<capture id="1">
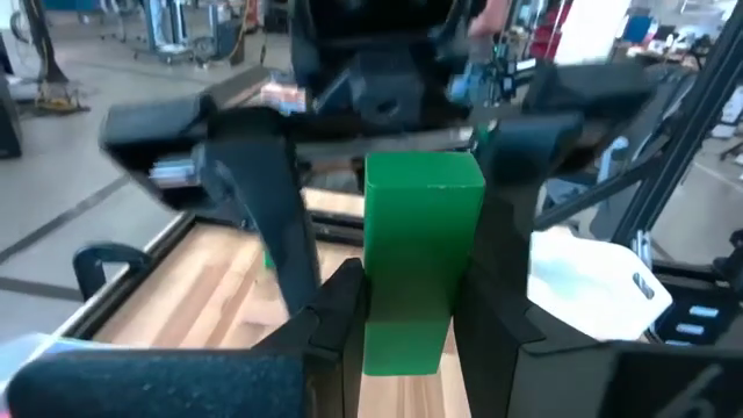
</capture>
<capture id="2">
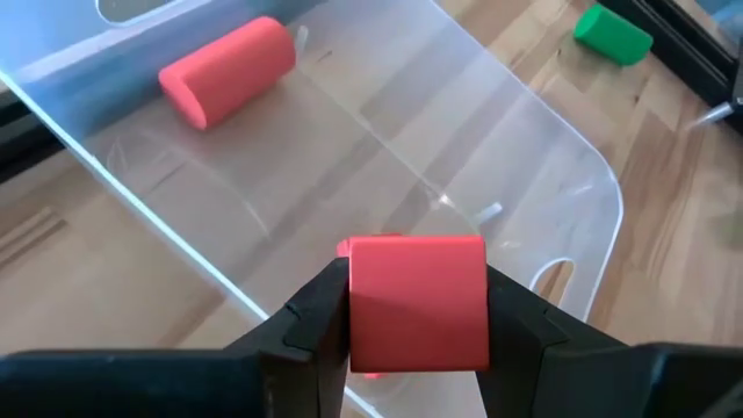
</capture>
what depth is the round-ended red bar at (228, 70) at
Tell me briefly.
I'd say 172 millimeters.

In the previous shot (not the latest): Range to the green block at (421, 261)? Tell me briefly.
About 91 millimeters from the camera.

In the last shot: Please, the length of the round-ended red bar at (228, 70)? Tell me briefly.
That's around 66 millimeters.

